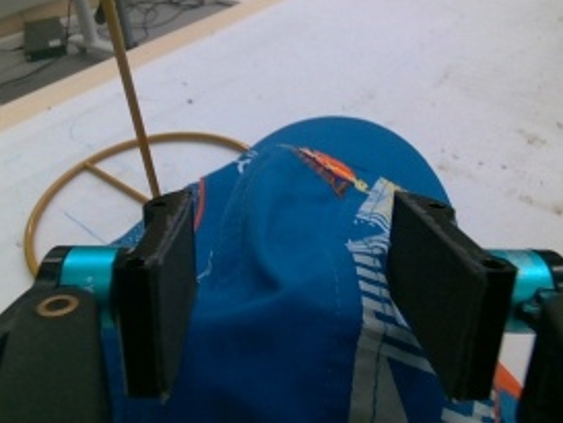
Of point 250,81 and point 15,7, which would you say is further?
point 15,7

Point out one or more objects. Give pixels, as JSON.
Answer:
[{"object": "wire stand", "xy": [137, 112]}, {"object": "cap", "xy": [297, 298]}]

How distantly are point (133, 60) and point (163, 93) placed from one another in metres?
0.092

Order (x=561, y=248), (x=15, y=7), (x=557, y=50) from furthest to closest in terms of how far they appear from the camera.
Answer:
(x=15, y=7) > (x=557, y=50) > (x=561, y=248)

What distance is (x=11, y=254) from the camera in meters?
0.251

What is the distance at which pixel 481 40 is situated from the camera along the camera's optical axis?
455 millimetres

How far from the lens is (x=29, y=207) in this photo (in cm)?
28.3

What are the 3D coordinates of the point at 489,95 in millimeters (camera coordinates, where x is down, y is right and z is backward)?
(-94, 168, -373)

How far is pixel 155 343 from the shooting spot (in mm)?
74

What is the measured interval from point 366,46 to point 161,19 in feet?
7.088

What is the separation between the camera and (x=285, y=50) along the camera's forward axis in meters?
0.451

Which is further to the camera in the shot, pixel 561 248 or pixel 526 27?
pixel 526 27

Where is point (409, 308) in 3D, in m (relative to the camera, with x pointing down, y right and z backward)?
(0.020, 0.027, -0.097)

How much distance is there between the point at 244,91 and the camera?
1.275ft

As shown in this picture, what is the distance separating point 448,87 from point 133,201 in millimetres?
275

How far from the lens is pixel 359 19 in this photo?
506 mm

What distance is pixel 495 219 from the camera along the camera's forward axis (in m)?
0.269

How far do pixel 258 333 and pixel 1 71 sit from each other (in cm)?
230.5
